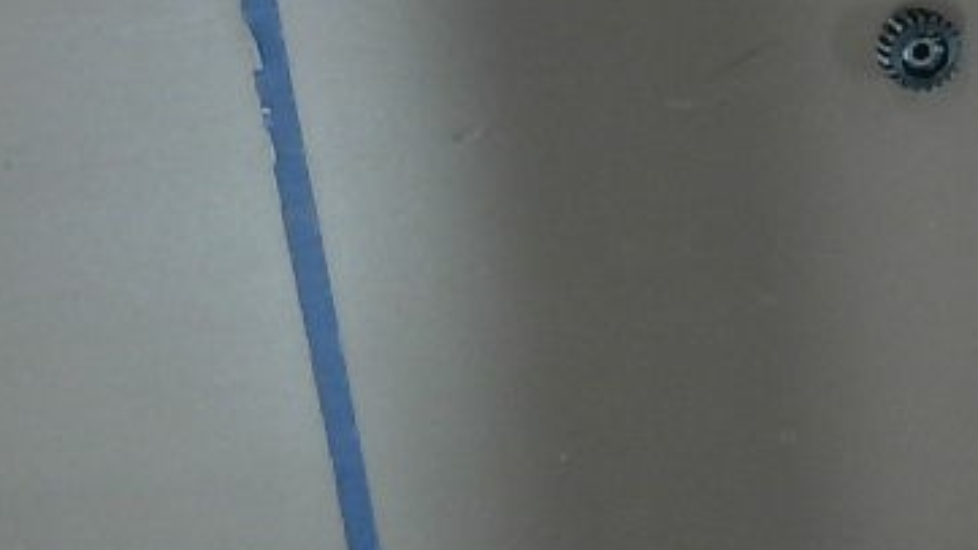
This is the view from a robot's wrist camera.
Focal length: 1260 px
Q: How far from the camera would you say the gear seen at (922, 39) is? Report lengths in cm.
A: Around 34.6 centimetres
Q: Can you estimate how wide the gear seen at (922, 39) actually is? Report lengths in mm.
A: Around 23 millimetres
